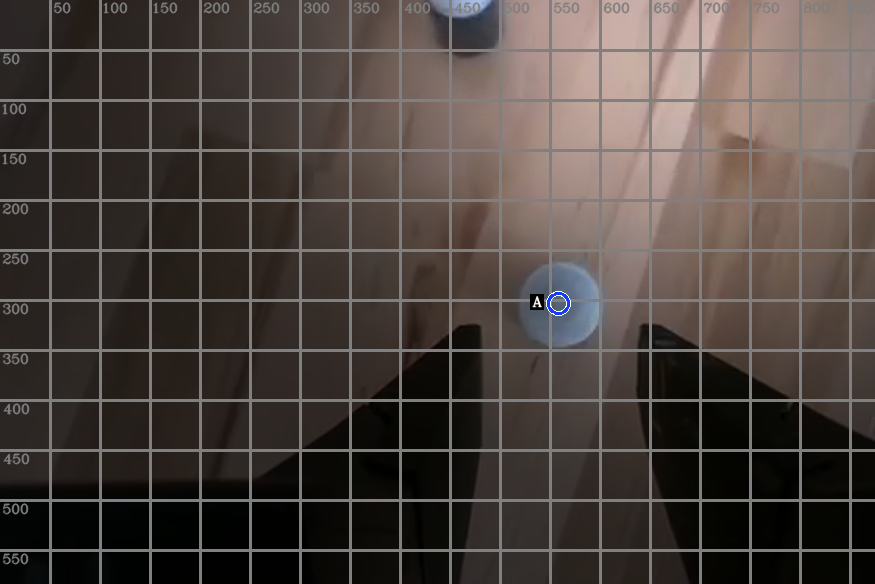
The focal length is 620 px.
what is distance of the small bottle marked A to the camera 0.128 meters
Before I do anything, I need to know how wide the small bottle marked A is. 0.018 meters
